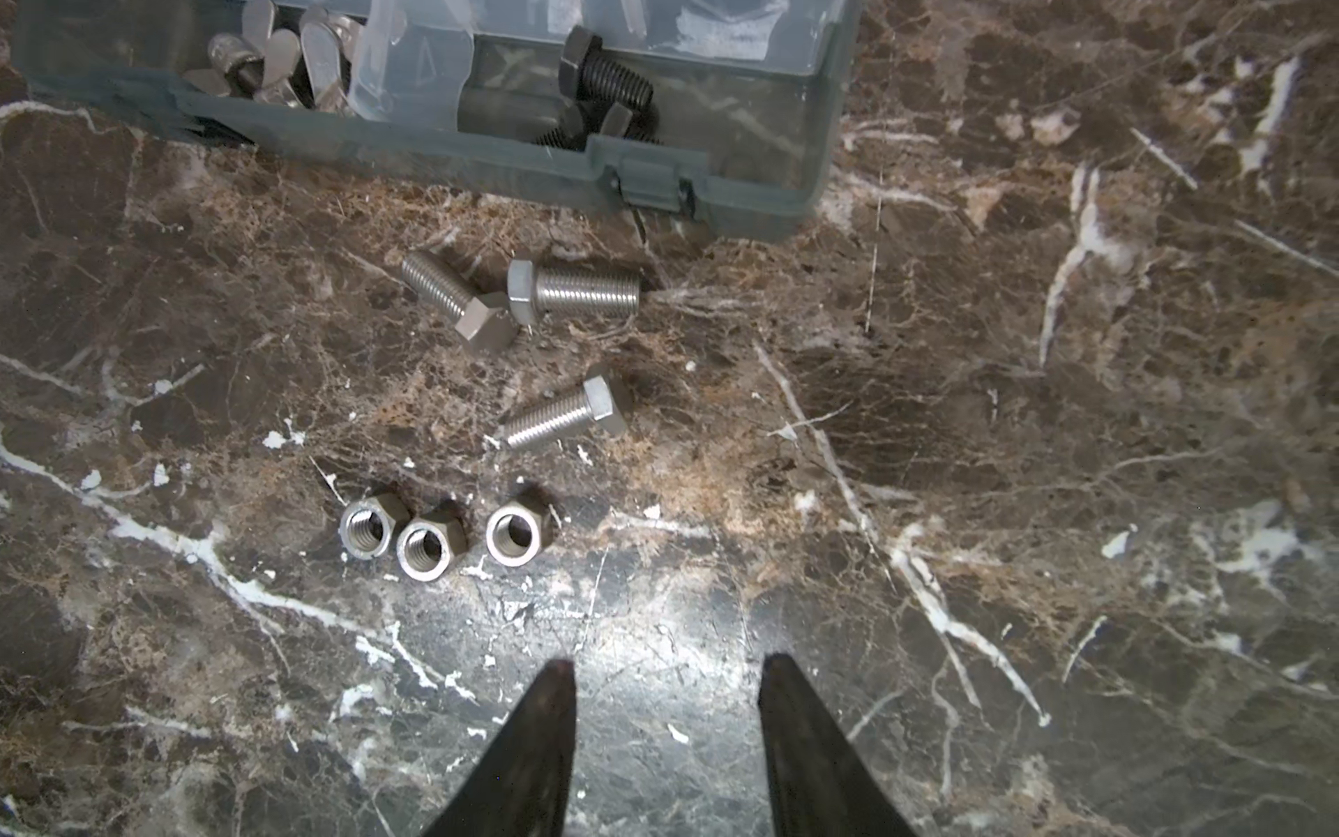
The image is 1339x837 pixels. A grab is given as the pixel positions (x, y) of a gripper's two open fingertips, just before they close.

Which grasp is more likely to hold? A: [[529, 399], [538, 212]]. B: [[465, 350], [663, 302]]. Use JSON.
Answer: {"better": "B", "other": "blocked"}

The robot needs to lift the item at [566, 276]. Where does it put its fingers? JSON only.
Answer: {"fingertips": [[520, 257], [554, 347]]}

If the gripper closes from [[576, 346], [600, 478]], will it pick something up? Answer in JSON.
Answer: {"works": true}

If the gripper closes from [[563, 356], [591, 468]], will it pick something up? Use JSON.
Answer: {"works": true}

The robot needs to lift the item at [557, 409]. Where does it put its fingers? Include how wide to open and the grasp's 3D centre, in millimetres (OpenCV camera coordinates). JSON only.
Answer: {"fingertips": [[561, 365], [576, 465]], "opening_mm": 39, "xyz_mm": [-40, 0, 193]}

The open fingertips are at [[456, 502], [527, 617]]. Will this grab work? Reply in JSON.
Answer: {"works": false, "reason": "slips"}

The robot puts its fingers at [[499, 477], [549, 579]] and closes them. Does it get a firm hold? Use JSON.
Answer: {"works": true}

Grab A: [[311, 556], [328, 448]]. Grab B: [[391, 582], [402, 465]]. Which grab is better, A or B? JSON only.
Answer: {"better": "B", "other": "misses"}

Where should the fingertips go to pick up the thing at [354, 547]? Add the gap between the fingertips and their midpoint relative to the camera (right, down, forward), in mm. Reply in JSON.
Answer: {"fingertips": [[400, 587], [424, 479]], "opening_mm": 46, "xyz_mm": [-111, 48, 205]}

